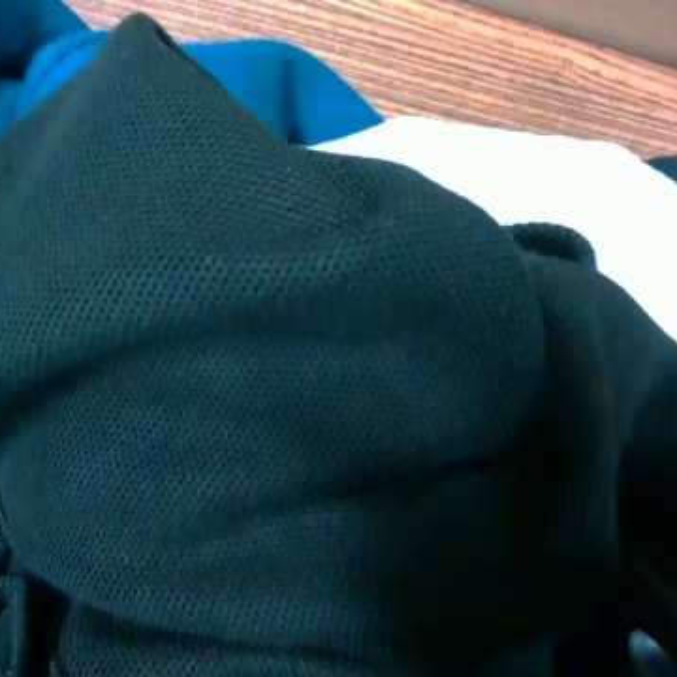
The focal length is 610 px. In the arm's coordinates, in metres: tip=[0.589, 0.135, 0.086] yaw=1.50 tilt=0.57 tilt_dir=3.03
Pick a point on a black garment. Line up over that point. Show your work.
Black garment: at (311, 431)
Spot straight below the gripper: (282, 556)
Gap right in the picture ≈ 0.003 m
Gap up in the picture ≈ 0.020 m
Picture right, in the arm's axes = (cos(yaw), sin(yaw)) = (cos(1.50), sin(1.50)) = (0.071, 0.997)
Picture up, in the arm's axes = (-sin(yaw), cos(yaw)) = (-0.997, 0.071)
Move = gap right · picture right + gap up · picture up = 0.003 · (0.071, 0.997) + 0.020 · (-0.997, 0.071) = (-0.020, 0.004) m
Goal = tip + move = (0.589, 0.135) + (-0.020, 0.004) = (0.569, 0.139) m
Length of the move = √((-0.020)² + 0.004²) = 0.02040 m
Lined up before moving (within 0.02 m)? 0.02040 ≥ 0.02, so no
